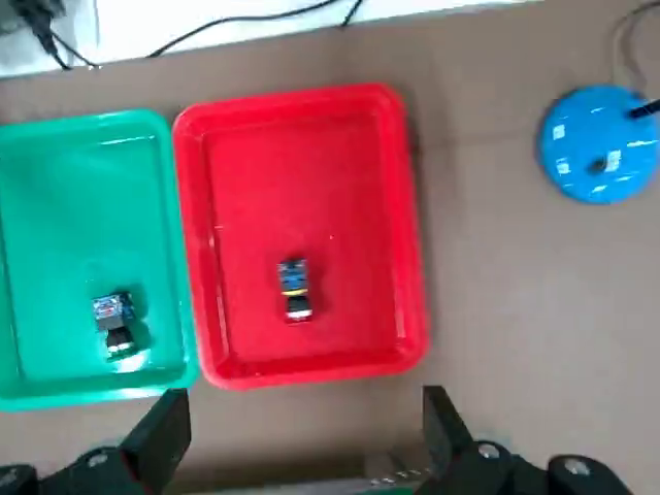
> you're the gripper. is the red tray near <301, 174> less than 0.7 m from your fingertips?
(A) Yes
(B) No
(A)
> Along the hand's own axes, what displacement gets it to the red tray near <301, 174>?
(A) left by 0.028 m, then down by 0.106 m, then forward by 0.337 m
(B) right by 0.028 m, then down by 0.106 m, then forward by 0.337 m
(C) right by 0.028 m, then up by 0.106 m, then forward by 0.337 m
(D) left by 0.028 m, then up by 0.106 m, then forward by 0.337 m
(D)
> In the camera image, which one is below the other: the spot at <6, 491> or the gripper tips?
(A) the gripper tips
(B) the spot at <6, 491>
(B)
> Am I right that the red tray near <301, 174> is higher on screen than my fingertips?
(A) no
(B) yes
(B)
